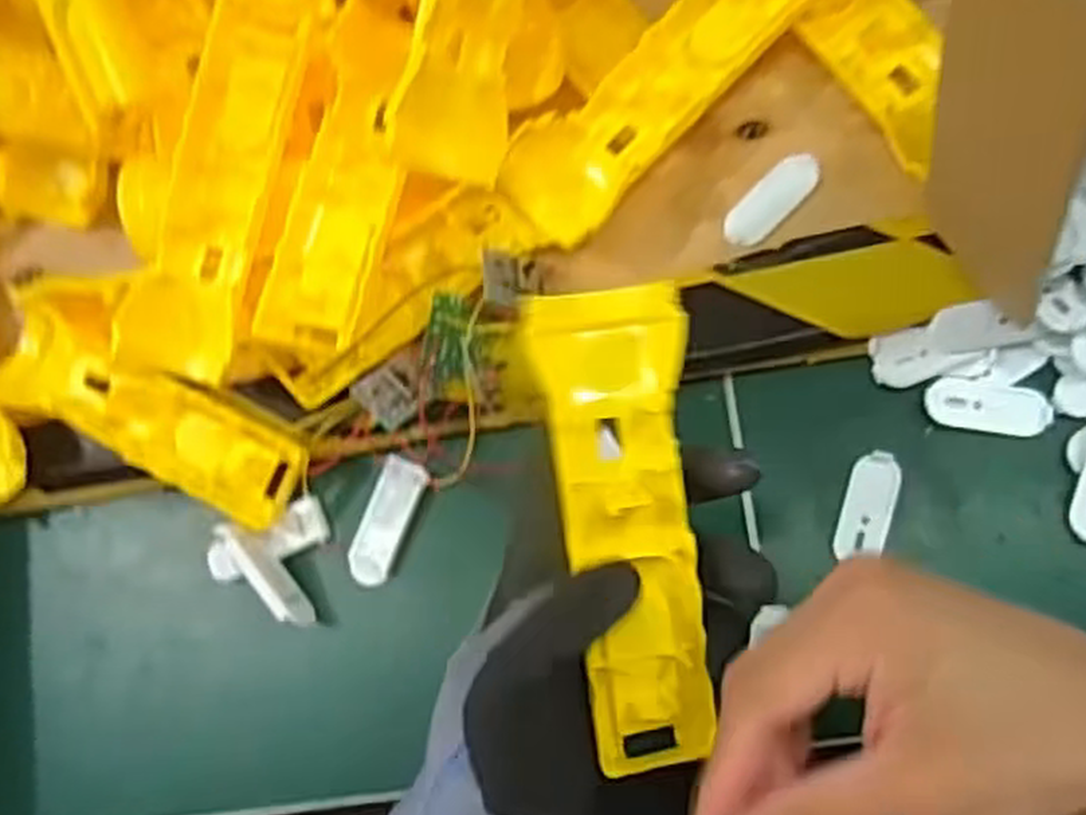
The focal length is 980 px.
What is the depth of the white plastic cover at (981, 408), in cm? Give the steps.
Edges: (924, 399), (1054, 415)
Real size ≈ 5.5 cm
Apparent size = √((1054 − 924)² + (415 − 399)²) = 131 px
Depth = focal length × real size / apparent size = 980 × 5.5 / 131 = 41.1 cm
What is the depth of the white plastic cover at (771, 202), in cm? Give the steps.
Edges: (728, 243), (816, 158)
Real size ≈ 5.4 cm
Apparent size = √((816 − 728)² + (243 − 158)²) = 122 px
Depth = focal length × real size / apparent size = 980 × 5.4 / 122 = 43.4 cm
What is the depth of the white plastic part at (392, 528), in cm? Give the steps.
Edges: (411, 460), (360, 586)
Real size ≈ 6.2 cm
Apparent size = √((411 − 360)² + (586 − 460)²) = 136 px
Depth = focal length × real size / apparent size = 980 × 6.2 / 136 = 44.7 cm
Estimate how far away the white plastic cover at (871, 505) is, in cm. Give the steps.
Edges: (883, 451), (855, 557)
Real size ≈ 4.6 cm
Apparent size = √((883 − 855)² + (557 − 451)²) = 110 px
Depth = focal length × real size / apparent size = 980 × 4.6 / 110 = 41.0 cm
